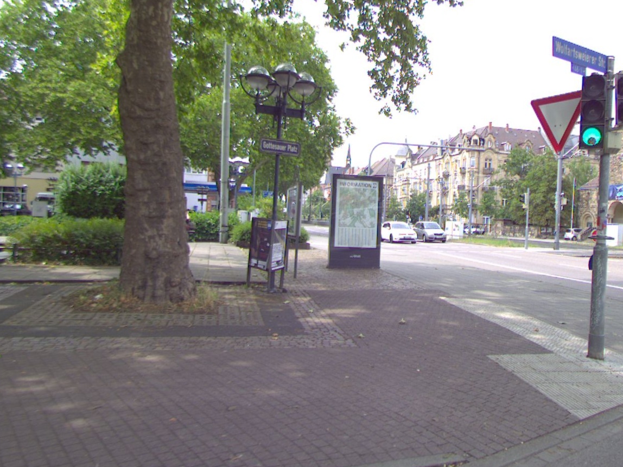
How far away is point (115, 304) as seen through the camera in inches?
300

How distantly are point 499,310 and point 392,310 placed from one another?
173 centimetres

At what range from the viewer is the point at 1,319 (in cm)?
680

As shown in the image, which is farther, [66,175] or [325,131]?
[325,131]

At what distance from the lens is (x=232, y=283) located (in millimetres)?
10337

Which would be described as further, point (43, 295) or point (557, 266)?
point (557, 266)

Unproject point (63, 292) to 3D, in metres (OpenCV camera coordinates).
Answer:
(-3.77, 0.87, 8.78)

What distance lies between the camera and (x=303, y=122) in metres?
48.9

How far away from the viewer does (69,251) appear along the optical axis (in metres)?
11.9

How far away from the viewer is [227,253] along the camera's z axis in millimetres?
17317

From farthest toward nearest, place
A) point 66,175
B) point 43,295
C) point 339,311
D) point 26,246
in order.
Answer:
point 66,175 > point 26,246 > point 43,295 > point 339,311

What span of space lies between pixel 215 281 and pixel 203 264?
273 cm

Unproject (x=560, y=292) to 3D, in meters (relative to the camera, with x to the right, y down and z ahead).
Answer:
(5.20, 1.20, 10.77)

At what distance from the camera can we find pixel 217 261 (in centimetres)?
1401

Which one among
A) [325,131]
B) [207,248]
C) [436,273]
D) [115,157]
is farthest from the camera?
[115,157]

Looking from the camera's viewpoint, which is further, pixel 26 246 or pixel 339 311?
pixel 26 246

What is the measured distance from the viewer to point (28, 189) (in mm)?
67075

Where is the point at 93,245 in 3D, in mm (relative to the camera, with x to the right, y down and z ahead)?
(-4617, 242, 12158)

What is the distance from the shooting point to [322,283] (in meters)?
10.9

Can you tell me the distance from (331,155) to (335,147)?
89 cm

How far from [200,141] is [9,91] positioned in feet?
57.5

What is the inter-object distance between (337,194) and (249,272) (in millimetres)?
3495

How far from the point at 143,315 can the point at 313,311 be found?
234cm
